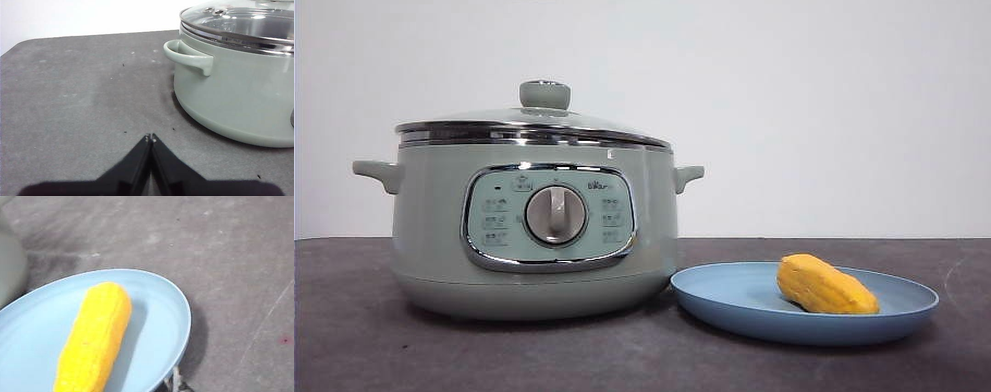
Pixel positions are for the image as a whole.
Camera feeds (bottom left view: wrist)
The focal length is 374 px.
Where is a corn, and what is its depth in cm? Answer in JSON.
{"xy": [93, 344], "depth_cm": 27.3}
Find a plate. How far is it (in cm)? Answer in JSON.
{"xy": [9, 367], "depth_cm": 31.9}
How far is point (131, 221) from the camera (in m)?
0.521
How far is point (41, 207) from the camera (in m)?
0.643
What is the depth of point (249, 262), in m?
0.379
